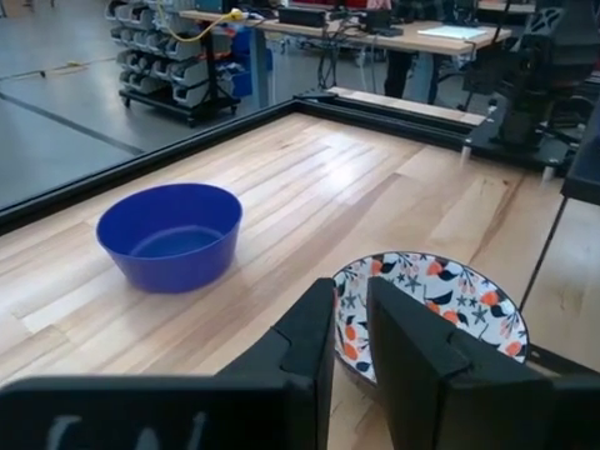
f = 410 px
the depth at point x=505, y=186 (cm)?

48.7 centimeters.

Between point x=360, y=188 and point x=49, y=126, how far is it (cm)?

It comes to 338.1 centimeters.

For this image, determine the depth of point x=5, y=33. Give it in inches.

Roughly 185.9 inches.

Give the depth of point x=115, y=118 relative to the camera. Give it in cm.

331.3 centimeters.

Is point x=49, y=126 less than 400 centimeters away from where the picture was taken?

Yes.

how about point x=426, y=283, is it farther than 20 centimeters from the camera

Yes.

